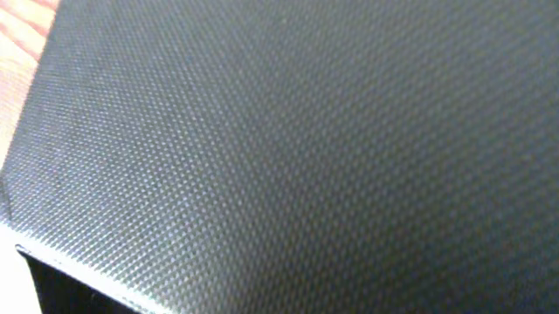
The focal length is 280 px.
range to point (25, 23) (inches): 6.6
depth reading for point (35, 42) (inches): 6.6
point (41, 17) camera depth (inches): 6.3
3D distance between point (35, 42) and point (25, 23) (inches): 0.5
